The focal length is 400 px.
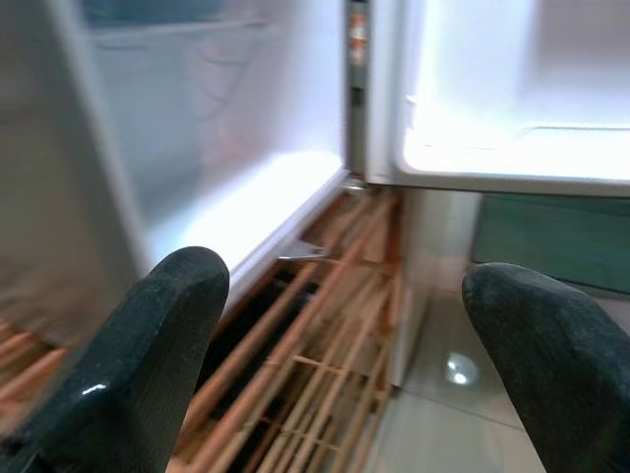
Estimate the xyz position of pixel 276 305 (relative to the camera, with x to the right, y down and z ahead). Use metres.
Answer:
(-0.039, 0.065, 0.371)

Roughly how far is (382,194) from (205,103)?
0.27 m

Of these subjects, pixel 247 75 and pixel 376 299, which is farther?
pixel 376 299

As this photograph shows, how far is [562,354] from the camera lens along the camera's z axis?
67 millimetres

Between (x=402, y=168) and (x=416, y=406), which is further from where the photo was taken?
(x=416, y=406)

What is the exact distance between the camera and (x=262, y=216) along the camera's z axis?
464 millimetres

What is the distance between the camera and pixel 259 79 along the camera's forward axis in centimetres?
54.6

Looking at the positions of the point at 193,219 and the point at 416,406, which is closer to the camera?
the point at 193,219

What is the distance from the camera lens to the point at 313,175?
55.0 centimetres

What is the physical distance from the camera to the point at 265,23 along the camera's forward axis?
507 mm

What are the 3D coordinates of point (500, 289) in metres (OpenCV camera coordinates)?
(0.039, 0.012, 0.086)

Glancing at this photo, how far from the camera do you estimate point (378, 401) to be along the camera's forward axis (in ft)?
3.17

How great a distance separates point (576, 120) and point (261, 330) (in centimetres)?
42.2

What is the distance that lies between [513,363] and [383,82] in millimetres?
454

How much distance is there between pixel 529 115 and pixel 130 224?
44.8cm

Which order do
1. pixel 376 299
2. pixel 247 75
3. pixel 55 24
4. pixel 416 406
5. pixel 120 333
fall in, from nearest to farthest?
pixel 120 333 → pixel 55 24 → pixel 247 75 → pixel 376 299 → pixel 416 406

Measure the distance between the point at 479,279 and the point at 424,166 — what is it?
41.2cm

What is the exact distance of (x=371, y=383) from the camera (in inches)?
32.69

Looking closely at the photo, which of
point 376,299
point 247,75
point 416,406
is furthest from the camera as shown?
point 416,406

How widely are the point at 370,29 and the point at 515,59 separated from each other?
6.56 inches

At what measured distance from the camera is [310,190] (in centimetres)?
51.8

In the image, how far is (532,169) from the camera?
45.0 cm

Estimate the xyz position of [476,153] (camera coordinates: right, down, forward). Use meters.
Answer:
(0.194, -0.100, 0.489)
